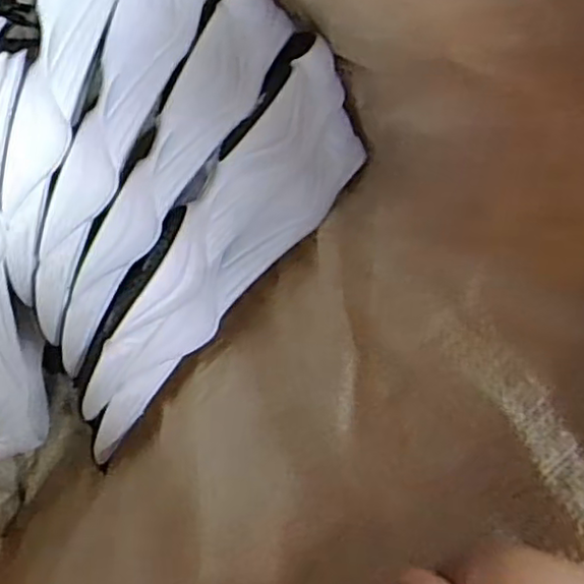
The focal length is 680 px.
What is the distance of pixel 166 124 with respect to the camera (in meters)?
0.41

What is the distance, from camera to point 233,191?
0.41 metres

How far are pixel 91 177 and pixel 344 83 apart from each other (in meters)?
0.18

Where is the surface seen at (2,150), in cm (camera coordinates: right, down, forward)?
(-17.0, -8.3, 37.9)

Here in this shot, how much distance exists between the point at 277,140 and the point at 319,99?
40mm

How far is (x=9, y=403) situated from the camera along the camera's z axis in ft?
1.46

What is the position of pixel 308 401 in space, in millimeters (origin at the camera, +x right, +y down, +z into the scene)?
(7, 50, 320)

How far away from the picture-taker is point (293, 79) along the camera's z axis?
407 mm

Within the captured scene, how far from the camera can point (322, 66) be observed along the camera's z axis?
0.42m

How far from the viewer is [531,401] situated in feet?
0.71

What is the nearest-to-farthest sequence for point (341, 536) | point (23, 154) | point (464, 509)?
point (464, 509) < point (341, 536) < point (23, 154)

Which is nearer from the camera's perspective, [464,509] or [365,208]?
[464,509]

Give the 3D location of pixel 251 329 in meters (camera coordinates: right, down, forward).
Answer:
(-0.026, 0.023, 0.430)

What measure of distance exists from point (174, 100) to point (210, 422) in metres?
0.20

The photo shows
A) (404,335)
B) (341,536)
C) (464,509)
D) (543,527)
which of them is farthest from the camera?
(404,335)

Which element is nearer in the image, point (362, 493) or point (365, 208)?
point (362, 493)

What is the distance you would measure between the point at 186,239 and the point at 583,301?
0.773 feet

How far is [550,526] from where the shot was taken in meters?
0.19

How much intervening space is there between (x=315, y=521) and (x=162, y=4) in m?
0.30

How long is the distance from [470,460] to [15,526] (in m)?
0.40

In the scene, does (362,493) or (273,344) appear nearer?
(362,493)

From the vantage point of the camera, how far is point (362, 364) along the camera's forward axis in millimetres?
305

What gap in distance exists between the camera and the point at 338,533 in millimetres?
246
